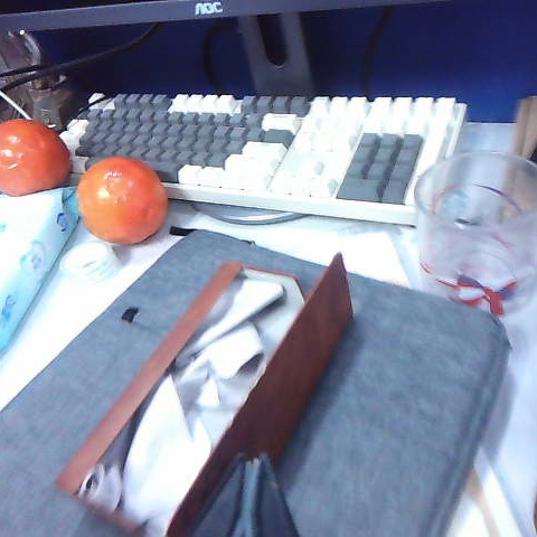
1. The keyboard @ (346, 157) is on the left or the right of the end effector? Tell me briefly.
From what I can see, right.
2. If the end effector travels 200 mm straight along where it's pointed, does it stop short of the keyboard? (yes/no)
Yes
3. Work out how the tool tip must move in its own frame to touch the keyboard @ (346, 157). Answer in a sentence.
It's 42 mm to the right, 70 mm down and 372 mm forward.
